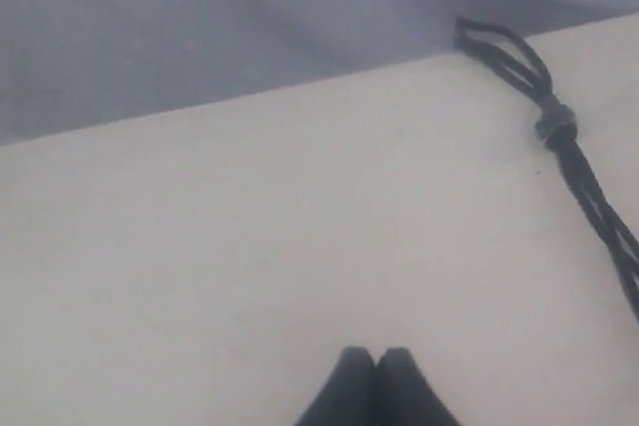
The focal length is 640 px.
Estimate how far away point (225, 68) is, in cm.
66.9
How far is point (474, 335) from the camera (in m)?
0.42
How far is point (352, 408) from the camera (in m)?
0.09
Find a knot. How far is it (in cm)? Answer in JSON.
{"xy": [556, 120], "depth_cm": 52.2}
